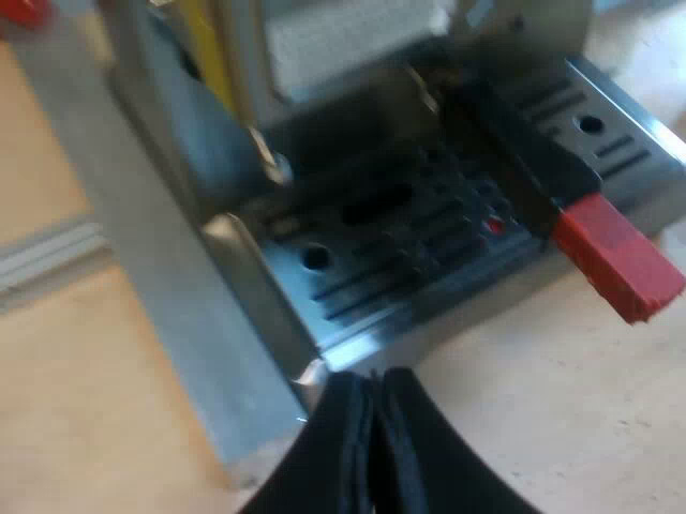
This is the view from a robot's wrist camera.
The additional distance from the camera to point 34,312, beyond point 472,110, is 17.8 cm.
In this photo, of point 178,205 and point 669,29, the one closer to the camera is point 178,205.
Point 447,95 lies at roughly 26.9 cm from the camera.
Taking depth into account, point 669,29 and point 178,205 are 47.4 cm apart.
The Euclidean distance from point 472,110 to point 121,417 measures 28.1 cm.
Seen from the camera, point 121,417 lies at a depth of 40.1 cm.
